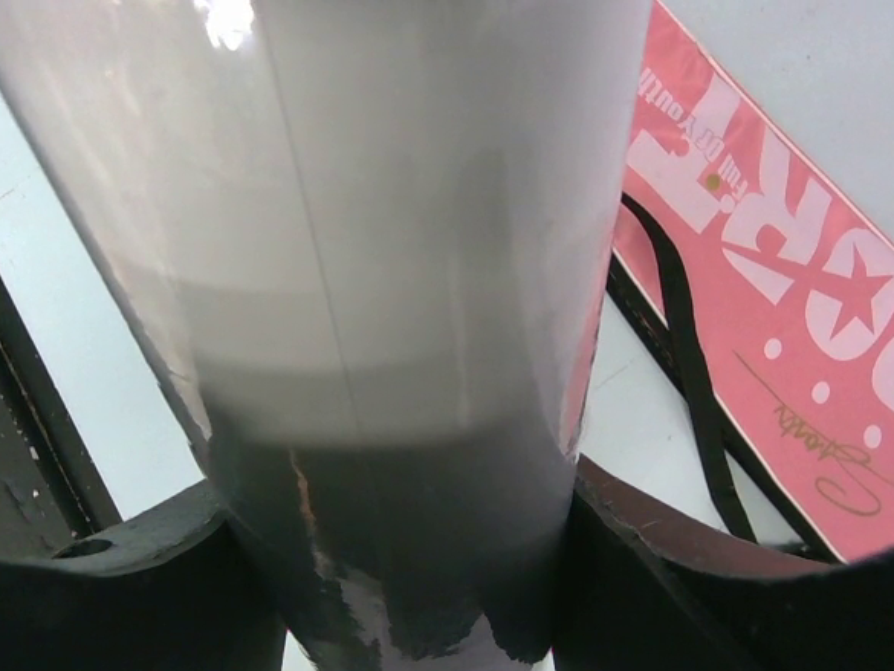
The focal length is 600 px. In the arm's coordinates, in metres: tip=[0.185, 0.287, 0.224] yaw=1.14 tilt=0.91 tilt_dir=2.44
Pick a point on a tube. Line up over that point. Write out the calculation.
Tube: at (341, 207)
Going straight down, the gripper lands at: (304, 390)
Gap right in the picture: about -0.037 m (measured parallel to the ground, though from here the point appears right of the landing spot)
Gap up in the picture: about 0.033 m
Picture right, in the arm's axes = (cos(yaw), sin(yaw)) = (cos(1.14), sin(1.14)) = (0.418, 0.909)
Picture up, in the arm's axes = (-sin(yaw), cos(yaw)) = (-0.909, 0.418)
Move = gap right * picture right + gap up * picture up = -0.037 * (0.418, 0.909) + 0.033 * (-0.909, 0.418) = (-0.045, -0.020) m
New position = tip + move = (0.185, 0.287) + (-0.045, -0.020) = (0.140, 0.267) m
Distance to move = sqrt((-0.045)^2 + (-0.020)^2) = 0.049 m
Lined up already (within 0.02 m)? 0.049 >= 0.02, so no
